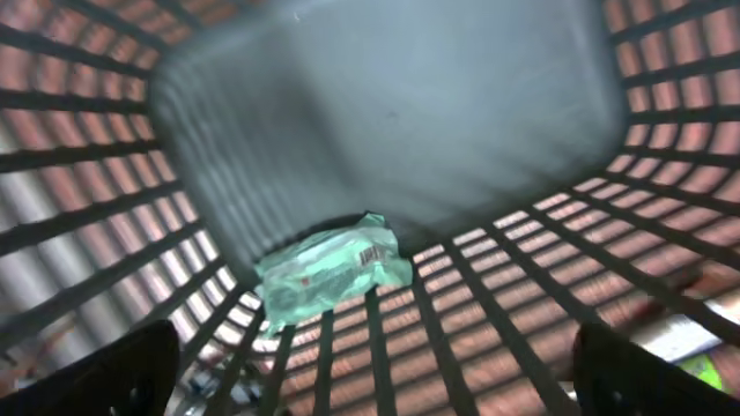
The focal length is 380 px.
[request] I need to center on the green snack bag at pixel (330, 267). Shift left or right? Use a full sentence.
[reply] The green snack bag at pixel (330, 267) is positioned to the gripper's left.
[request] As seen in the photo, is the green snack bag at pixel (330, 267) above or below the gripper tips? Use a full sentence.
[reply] In the photo, the green snack bag at pixel (330, 267) is above the gripper tips.
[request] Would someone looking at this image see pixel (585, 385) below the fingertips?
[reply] Yes.
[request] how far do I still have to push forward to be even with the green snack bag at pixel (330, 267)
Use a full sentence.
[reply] The approach-axis offset between the TCP and the green snack bag at pixel (330, 267) is 16.9 cm.
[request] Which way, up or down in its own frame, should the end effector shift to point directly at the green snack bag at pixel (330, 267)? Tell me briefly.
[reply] You'd move down.
